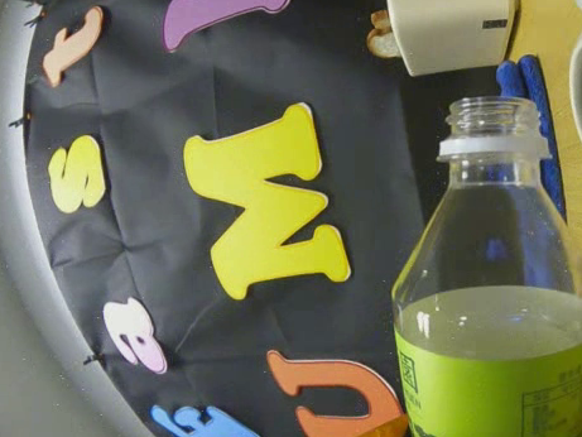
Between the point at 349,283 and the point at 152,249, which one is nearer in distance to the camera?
the point at 349,283

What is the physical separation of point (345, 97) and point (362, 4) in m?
0.208

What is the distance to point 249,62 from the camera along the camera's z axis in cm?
74.9

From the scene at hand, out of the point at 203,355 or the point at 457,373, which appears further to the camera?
the point at 203,355

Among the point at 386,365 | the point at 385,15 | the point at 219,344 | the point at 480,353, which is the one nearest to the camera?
the point at 480,353

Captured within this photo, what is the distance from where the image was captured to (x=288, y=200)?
28.98 inches

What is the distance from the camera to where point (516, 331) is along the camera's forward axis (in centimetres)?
7.0

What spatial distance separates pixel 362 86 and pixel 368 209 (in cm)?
23.9

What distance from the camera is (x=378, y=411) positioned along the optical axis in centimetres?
72.8

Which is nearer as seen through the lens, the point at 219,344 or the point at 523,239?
the point at 523,239

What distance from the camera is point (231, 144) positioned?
0.779m

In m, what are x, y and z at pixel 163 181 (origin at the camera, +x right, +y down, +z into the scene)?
(-0.300, -0.094, 0.888)

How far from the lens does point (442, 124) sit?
1.982ft

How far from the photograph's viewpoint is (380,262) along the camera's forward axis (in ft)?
2.203

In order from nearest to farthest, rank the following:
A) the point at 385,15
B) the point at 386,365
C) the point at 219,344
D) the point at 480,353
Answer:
the point at 480,353 → the point at 385,15 → the point at 386,365 → the point at 219,344

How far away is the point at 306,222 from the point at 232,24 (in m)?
0.491

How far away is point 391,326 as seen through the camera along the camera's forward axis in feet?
2.227

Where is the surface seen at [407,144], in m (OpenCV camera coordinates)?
(0.182, -0.138, 0.630)

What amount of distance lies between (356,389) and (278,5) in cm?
86.4

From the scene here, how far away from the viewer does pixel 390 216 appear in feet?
2.143

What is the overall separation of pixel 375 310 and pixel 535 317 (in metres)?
0.647

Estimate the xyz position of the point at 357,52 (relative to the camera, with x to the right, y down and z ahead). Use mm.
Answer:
(88, -328, 657)

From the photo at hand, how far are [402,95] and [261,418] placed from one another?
85.3 centimetres
